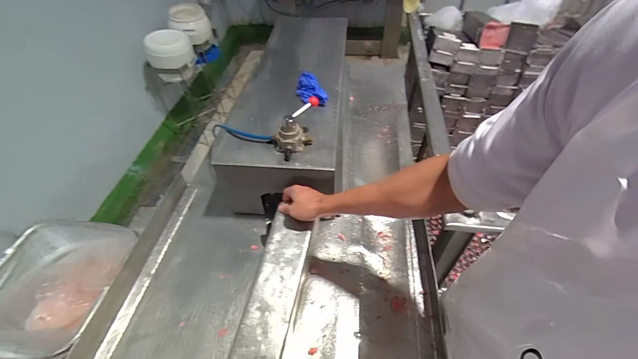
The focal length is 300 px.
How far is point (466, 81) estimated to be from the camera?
144.6cm

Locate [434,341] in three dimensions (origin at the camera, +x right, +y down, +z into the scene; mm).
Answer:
(246, 344, 641)

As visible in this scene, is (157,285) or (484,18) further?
(484,18)

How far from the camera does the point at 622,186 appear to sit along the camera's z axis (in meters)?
0.198

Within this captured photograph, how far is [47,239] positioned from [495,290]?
3.457ft

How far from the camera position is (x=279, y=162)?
2.385 ft

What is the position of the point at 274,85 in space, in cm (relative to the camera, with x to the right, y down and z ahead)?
(-15.5, -32.5, 103.9)

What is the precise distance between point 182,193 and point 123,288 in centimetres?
31.5

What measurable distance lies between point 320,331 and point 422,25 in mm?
1842

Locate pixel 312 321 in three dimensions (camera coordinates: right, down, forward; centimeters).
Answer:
(-1.6, 32.0, 67.8)

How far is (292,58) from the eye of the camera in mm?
1131

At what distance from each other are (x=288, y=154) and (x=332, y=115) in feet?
0.651

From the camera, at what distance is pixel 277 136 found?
74.3 cm

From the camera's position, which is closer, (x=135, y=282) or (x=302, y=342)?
(x=302, y=342)

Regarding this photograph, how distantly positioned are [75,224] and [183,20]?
1.887 metres

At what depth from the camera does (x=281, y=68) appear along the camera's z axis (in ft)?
3.683

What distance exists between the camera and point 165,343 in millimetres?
660

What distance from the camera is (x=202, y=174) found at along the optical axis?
1052 millimetres

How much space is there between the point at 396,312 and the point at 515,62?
50.91 inches

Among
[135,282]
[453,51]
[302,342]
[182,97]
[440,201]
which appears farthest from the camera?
[182,97]

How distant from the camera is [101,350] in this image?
646 millimetres

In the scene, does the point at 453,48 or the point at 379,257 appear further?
the point at 453,48

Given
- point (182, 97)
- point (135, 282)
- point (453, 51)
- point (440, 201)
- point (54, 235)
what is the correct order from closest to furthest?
point (440, 201) → point (135, 282) → point (54, 235) → point (453, 51) → point (182, 97)
